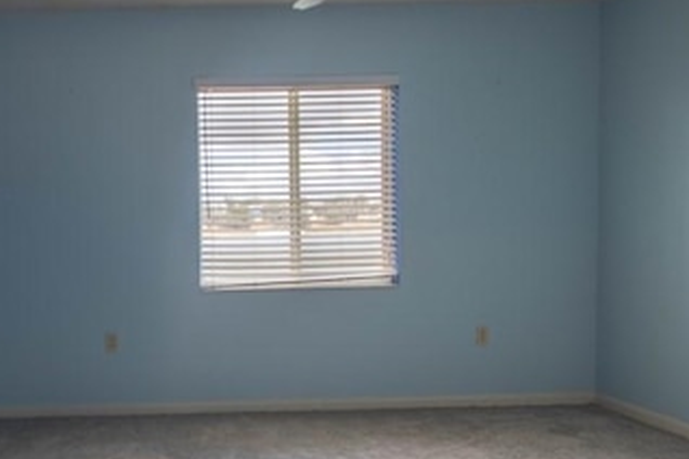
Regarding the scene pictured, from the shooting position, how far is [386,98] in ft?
13.7

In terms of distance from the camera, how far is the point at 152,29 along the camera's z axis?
3.76 meters

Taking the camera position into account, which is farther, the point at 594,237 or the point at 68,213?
the point at 594,237

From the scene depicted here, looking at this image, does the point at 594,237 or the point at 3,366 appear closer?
the point at 3,366

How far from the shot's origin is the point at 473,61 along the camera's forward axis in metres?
4.26

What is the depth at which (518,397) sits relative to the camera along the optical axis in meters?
4.29

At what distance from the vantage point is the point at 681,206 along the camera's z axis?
386cm

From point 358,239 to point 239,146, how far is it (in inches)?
36.2

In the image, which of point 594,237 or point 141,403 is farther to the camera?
point 594,237

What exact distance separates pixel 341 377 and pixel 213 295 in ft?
3.04

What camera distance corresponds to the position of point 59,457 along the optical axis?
2932 millimetres

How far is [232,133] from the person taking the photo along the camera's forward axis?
3.89 meters

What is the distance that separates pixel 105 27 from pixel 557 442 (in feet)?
10.9

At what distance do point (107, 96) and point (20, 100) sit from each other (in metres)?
0.50

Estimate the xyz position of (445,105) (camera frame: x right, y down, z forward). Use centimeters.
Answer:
(56, -74, 421)

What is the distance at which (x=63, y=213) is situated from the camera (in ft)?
11.9

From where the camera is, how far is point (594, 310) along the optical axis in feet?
14.5

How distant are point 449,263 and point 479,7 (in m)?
1.53

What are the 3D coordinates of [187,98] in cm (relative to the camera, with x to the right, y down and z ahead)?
(-93, -77, 380)

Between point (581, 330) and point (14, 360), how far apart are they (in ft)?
11.3

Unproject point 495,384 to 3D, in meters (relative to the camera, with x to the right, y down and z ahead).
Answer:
(0.88, 0.96, 4.27)
